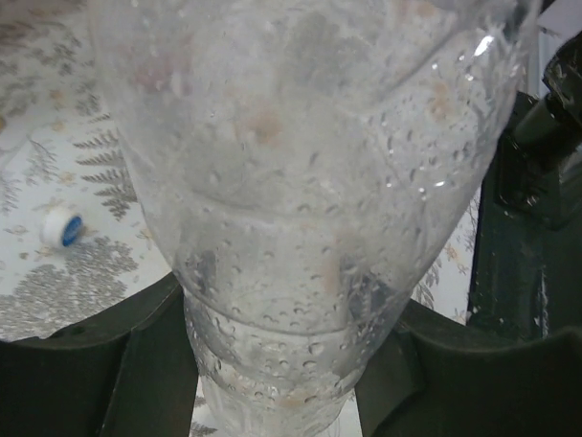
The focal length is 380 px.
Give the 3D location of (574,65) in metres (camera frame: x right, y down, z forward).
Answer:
(0.255, -0.137, 0.343)

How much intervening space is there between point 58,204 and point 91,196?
0.025 meters

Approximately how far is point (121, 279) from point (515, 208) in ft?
1.264

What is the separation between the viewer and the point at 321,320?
0.241 ft

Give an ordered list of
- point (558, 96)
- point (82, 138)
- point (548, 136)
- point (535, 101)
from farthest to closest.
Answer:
1. point (535, 101)
2. point (548, 136)
3. point (558, 96)
4. point (82, 138)

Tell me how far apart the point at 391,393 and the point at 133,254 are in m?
0.250

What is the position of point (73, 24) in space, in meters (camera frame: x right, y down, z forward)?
(-0.240, -0.214, 0.401)

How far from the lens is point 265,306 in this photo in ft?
0.235

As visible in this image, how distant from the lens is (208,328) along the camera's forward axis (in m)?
0.085

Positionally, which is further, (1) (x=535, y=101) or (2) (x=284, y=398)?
(1) (x=535, y=101)

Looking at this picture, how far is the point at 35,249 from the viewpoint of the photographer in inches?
10.79

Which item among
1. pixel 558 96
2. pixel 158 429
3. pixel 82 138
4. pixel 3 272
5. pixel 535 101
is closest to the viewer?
pixel 158 429

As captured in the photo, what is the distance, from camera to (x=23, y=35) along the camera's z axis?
1.241 feet

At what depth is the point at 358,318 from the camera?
0.251 ft

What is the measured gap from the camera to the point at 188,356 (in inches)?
4.20

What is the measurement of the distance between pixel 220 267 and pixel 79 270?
251 millimetres

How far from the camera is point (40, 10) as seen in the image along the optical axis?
1.319 ft

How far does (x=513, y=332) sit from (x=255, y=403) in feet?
1.009

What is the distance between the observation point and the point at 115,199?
30.8 centimetres

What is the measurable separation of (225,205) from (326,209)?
0.055 feet

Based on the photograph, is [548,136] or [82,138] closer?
[82,138]

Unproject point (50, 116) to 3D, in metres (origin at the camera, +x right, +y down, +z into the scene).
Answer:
(-0.222, -0.094, 0.335)
